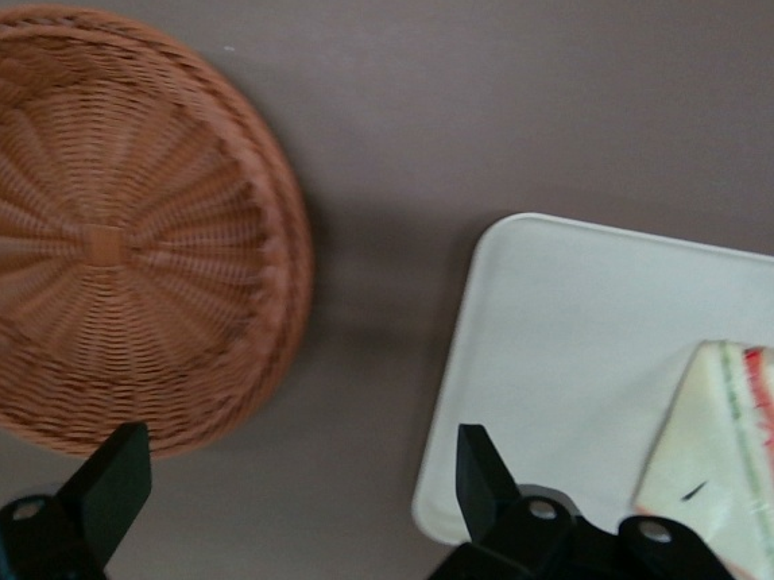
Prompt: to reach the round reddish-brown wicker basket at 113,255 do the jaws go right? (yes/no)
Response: no

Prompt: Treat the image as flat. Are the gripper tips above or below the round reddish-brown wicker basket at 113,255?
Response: below

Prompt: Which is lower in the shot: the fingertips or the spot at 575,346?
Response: the fingertips

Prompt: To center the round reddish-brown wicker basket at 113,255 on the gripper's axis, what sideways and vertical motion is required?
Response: 0.152 m left, 0.023 m up

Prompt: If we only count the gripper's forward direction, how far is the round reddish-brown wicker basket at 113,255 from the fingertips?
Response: 0.215 m

